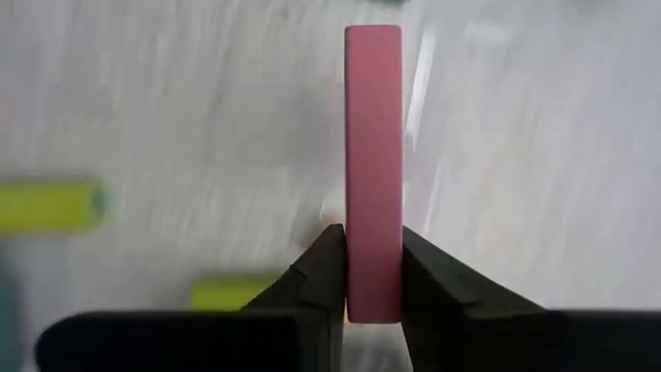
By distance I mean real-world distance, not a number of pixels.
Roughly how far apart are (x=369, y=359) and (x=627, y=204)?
190 mm

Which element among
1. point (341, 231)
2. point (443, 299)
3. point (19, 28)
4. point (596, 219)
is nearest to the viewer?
point (443, 299)

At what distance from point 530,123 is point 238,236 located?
0.18m

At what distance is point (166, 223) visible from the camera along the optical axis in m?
0.20

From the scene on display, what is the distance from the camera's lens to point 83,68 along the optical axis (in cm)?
17.7

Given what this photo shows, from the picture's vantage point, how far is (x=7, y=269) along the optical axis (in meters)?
0.20

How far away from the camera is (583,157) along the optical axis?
0.20 m

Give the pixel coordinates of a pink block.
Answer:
(373, 171)

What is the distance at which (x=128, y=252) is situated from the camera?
20.0 centimetres

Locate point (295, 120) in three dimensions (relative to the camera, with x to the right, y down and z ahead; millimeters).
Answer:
(-20, -37, 187)

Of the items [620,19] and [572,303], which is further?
[572,303]

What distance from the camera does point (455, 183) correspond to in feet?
0.65

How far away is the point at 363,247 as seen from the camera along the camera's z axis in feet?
0.28

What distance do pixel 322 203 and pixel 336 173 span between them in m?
0.02

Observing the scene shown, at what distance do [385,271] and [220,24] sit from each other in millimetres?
158

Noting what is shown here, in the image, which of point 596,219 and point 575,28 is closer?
point 575,28

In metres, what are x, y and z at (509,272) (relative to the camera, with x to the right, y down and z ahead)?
(0.114, 0.054, 0.212)

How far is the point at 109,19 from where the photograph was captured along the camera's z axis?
0.17m
